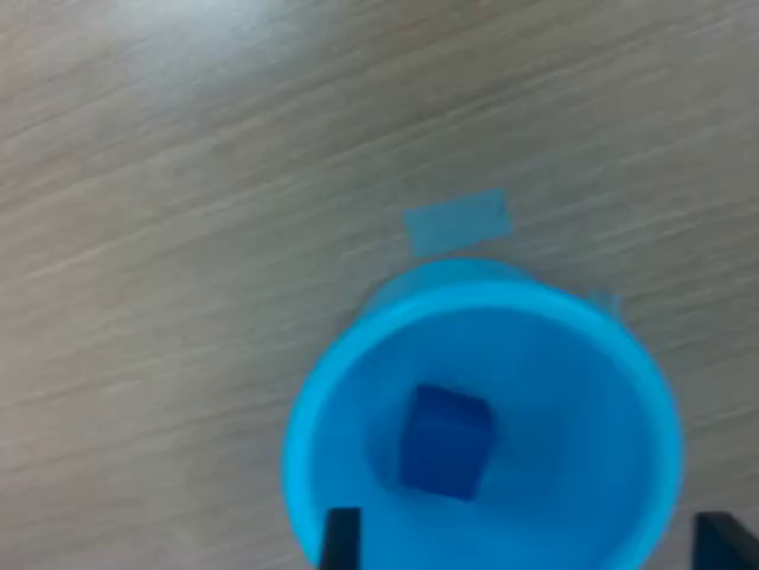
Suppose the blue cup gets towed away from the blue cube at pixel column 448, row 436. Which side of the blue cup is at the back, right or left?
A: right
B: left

B

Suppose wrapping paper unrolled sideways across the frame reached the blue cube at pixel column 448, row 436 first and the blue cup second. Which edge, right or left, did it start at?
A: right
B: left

B

